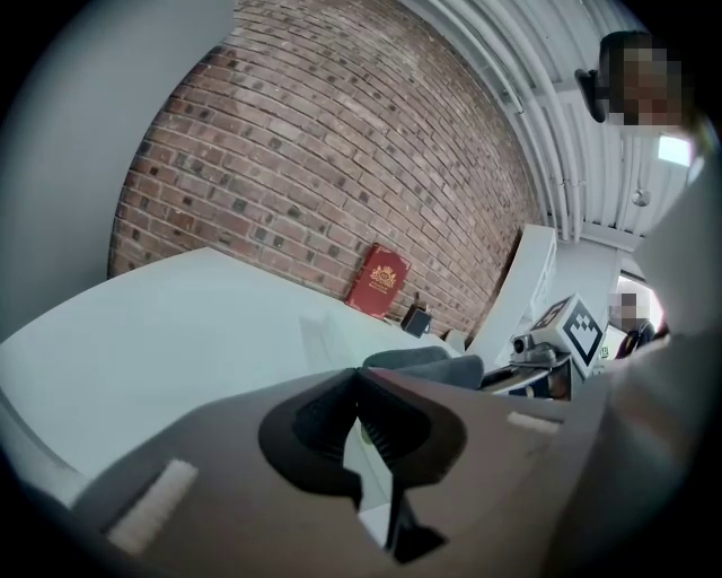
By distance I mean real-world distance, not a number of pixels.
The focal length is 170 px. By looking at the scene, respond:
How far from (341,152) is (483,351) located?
1.563m

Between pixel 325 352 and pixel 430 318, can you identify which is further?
pixel 430 318

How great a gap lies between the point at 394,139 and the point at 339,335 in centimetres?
77.0

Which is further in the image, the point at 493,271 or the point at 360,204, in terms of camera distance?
the point at 493,271

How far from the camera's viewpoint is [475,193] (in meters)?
0.824

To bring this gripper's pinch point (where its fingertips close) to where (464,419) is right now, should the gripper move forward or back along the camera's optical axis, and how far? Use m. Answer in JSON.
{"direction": "back", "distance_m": 0.068}

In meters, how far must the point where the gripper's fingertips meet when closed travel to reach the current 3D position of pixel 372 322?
0.536

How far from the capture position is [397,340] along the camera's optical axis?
1.909ft

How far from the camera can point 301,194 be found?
52.3 centimetres

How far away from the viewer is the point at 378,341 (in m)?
0.491

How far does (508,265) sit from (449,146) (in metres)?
1.202

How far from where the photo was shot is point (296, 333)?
1.055 feet

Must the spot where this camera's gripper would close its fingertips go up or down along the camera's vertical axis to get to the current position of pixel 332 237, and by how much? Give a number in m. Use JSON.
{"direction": "up", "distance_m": 0.233}

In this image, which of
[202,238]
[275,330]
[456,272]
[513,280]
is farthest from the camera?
[513,280]

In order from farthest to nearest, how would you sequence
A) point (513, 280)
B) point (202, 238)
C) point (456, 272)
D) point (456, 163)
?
point (513, 280)
point (456, 272)
point (456, 163)
point (202, 238)

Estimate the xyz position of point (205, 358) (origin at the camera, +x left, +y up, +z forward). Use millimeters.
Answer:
(184, -88, 156)

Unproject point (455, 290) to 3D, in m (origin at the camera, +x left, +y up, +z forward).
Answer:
(-0.628, -0.030, 1.005)

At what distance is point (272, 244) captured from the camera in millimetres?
538

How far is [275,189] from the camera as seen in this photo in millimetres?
484

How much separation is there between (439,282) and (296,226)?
0.797 m

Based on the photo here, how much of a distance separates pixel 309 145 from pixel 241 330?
1.973 feet

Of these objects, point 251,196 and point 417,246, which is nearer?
point 251,196

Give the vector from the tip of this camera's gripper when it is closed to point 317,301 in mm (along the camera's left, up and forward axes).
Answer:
(140, 0, 440)

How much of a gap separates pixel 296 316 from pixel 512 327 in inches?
57.55

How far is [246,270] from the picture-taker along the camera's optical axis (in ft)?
1.551

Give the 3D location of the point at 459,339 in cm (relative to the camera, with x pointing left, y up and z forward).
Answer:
(-76.9, -40.2, 113.7)

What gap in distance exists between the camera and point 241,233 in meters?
0.487
